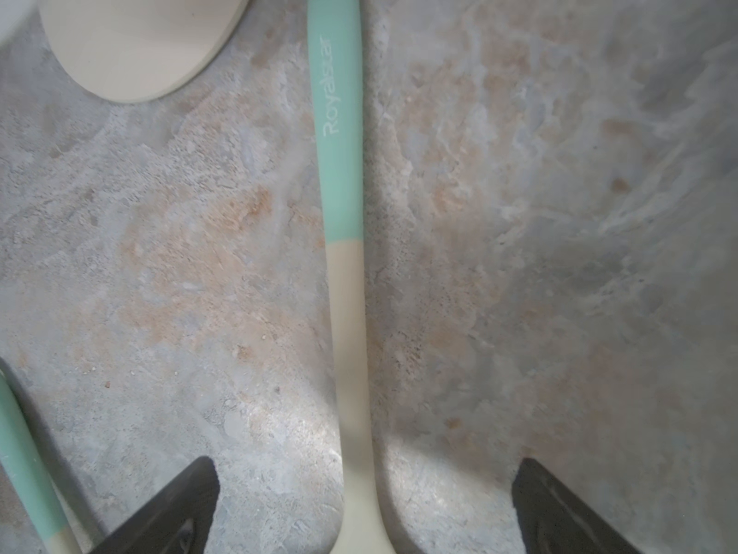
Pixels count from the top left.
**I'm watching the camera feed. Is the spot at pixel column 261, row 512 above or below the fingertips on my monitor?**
below

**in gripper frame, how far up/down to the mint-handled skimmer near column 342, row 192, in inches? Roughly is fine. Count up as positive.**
3

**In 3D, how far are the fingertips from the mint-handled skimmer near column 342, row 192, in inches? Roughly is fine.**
4

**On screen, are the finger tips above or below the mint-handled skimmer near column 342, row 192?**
below

